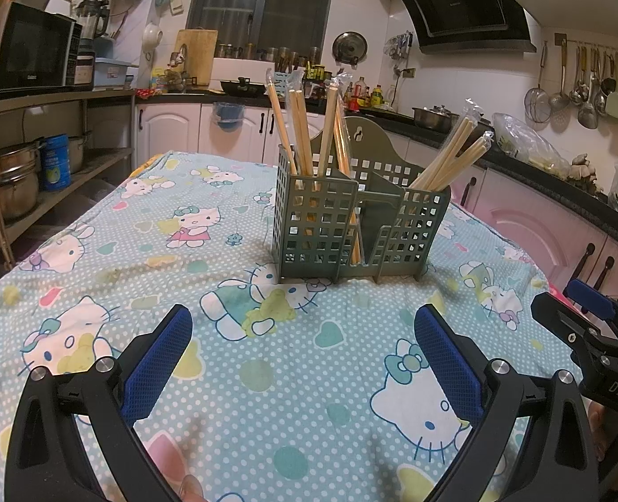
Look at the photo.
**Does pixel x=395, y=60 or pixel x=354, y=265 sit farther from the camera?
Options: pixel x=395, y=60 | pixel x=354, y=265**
pixel x=395, y=60

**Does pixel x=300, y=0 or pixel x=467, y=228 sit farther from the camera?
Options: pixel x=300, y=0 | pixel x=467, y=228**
pixel x=300, y=0

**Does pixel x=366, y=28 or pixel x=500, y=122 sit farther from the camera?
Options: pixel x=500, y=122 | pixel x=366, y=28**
pixel x=366, y=28

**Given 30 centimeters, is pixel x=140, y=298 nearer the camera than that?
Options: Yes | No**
Yes

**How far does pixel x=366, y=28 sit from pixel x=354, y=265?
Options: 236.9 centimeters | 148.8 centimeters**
236.9 centimeters

